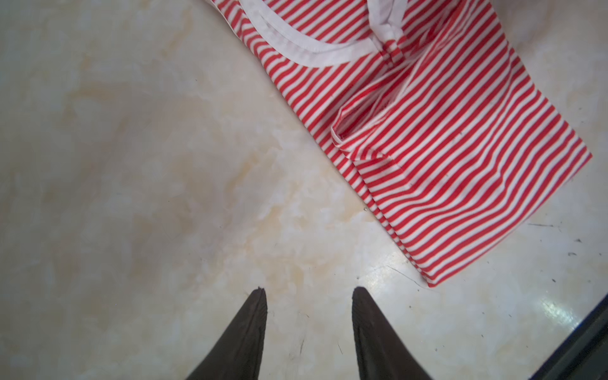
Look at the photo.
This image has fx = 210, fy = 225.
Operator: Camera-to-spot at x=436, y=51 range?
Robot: Estimated at 197 millimetres.
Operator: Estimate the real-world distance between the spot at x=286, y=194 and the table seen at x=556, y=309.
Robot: The distance is about 292 millimetres.
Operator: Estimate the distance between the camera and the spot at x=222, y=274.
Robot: Its depth is about 215 millimetres.
